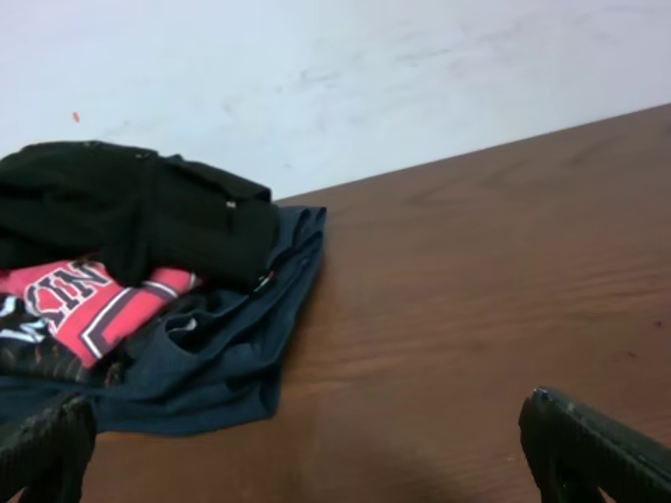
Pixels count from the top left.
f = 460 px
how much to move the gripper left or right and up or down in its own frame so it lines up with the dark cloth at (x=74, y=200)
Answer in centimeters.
15 cm left, 3 cm down
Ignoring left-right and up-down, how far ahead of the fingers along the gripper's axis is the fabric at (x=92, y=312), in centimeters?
about 17 cm
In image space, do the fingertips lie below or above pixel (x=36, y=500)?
above
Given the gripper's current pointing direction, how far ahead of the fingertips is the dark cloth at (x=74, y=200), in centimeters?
about 21 cm
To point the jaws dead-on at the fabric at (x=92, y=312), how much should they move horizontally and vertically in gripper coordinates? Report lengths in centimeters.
14 cm left, 9 cm down
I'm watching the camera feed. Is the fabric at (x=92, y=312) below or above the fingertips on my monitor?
above
